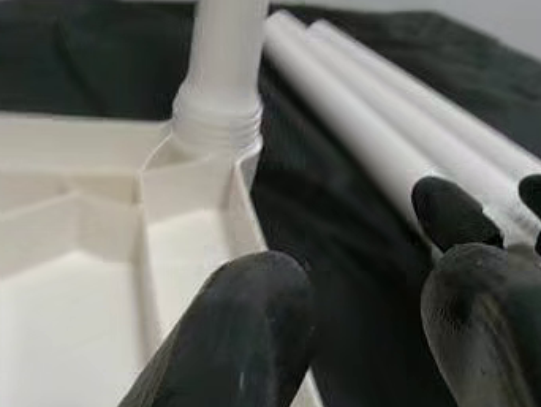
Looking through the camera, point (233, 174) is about 373mm away.
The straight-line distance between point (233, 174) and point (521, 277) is 302mm.
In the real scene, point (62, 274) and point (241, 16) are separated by 164mm, point to point.
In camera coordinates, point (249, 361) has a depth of 67mm.
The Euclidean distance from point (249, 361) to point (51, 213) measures 271mm.
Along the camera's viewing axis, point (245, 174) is 391mm out.
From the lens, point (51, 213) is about 318mm away.
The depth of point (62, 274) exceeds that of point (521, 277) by 248mm.
